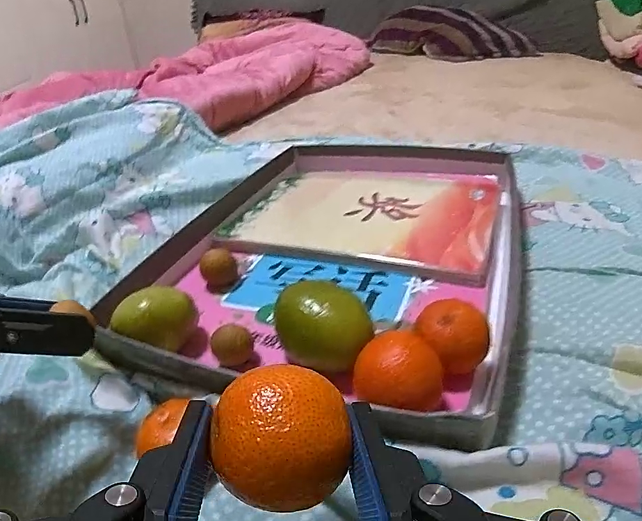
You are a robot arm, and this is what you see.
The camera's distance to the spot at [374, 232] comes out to 304 millimetres.
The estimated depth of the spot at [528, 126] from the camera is 551 millimetres.
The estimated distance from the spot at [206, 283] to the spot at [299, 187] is 144 millimetres.
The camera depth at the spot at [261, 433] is 93 millimetres.
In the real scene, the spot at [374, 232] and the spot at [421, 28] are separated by 1393 millimetres, point to point.
